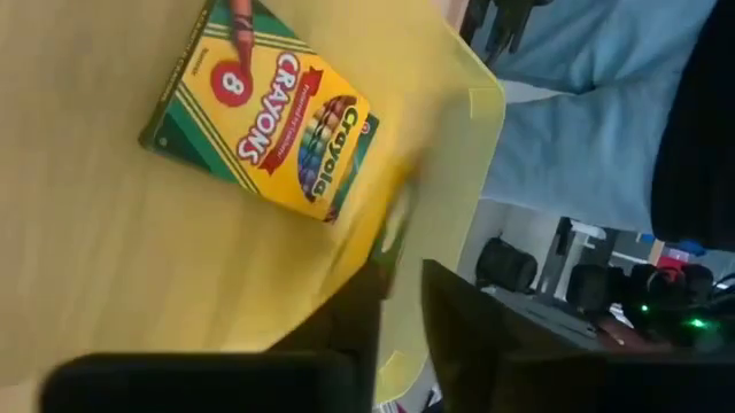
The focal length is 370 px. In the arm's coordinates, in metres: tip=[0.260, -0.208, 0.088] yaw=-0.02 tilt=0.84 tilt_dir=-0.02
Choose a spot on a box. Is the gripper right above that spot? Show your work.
Box: pixel (261, 118)
Where the gripper would land: (229, 201)
Error right in the picture: about 0.015 m
Error up in the picture: about 0.037 m
Picture right, in the arm's axes = (cos(yaw), sin(yaw)) = (cos(-0.02), sin(-0.02)) = (1.000, -0.020)
Picture up, in the arm's axes = (-sin(yaw), cos(yaw)) = (0.020, 1.000)
Move = error right * picture right + error up * picture up = 0.015 * (1.000, -0.020) + 0.037 * (0.020, 1.000) = (0.016, 0.037) m
New position = tip + move = (0.260, -0.208) + (0.016, 0.037) = (0.276, -0.171) m
Length of the move = sqrt(0.016^2 + 0.037^2) = 0.040 m
Lined up (within 0.02 m)? 0.040 >= 0.02, so no
